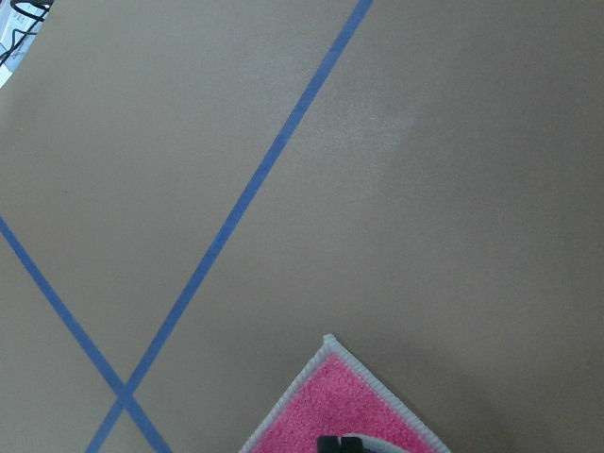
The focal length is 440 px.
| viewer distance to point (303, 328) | 9.9 in. |
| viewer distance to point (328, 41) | 11.6 in. |
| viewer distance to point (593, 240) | 7.6 in. |
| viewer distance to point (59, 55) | 18.4 in. |
